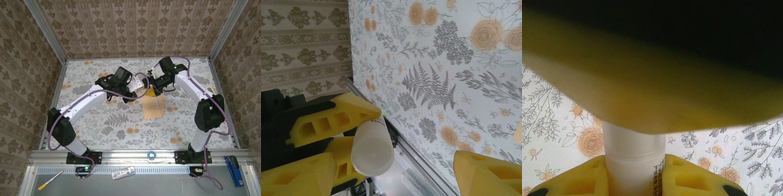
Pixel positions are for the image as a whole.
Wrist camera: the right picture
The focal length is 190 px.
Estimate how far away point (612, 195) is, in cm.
7.6
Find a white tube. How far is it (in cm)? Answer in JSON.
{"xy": [632, 150], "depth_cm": 6.9}
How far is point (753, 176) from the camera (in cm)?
26.0
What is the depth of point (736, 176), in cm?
26.1
